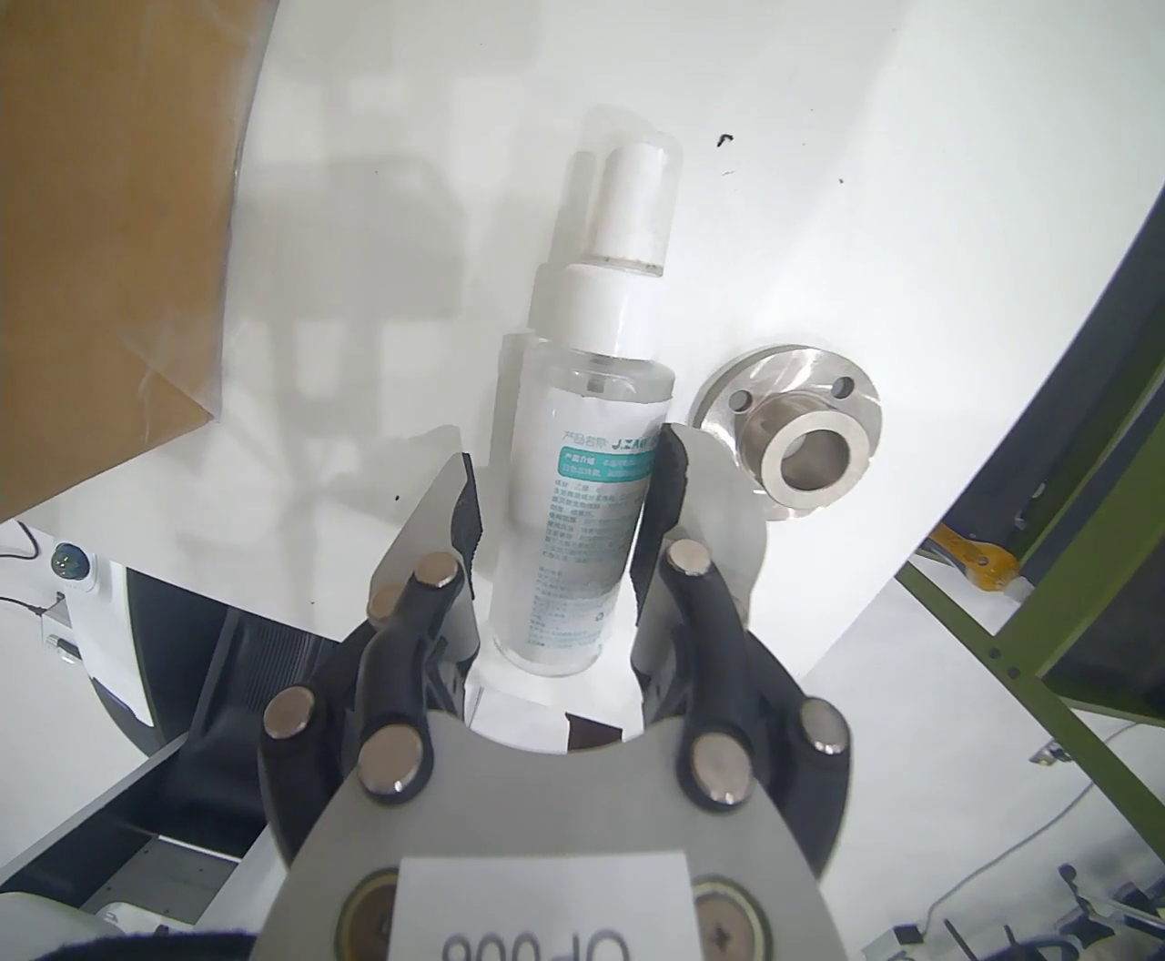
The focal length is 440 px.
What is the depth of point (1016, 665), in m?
0.40
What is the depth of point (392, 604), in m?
0.08
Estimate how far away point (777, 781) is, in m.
0.06
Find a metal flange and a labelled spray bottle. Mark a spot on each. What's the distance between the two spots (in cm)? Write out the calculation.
Metal flange: at (798, 415), depth ~ 11.3 cm
Labelled spray bottle: at (596, 391), depth ~ 9.7 cm
Offset in the image plane ~ 5.5 cm
Depth offset = 11.3 - 9.7 = 1.6 cm
Total distance = sqrt(offset in the image plane**2 + depth offset**2) = sqrt(5.5**2 + 1.6**2) = 5.7 cm
